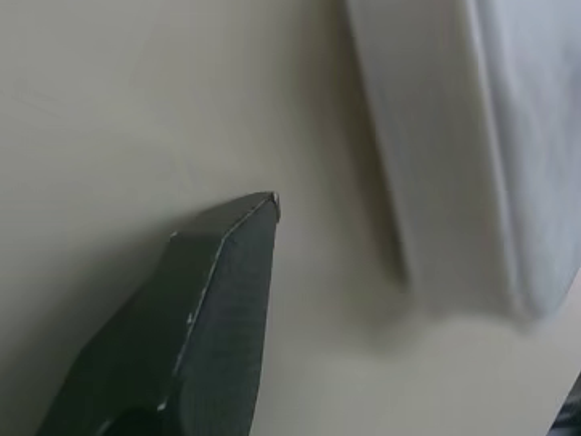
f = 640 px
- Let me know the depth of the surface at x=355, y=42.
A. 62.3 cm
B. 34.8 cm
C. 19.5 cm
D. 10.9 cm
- D. 10.9 cm
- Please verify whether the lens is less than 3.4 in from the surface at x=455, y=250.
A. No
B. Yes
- A. No
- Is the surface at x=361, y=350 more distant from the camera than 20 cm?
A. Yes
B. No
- B. No
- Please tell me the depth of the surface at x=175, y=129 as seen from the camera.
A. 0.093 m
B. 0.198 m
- A. 0.093 m
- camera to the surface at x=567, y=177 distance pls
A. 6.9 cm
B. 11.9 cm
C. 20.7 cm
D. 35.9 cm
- B. 11.9 cm
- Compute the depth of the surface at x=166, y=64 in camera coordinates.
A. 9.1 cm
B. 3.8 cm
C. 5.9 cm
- A. 9.1 cm
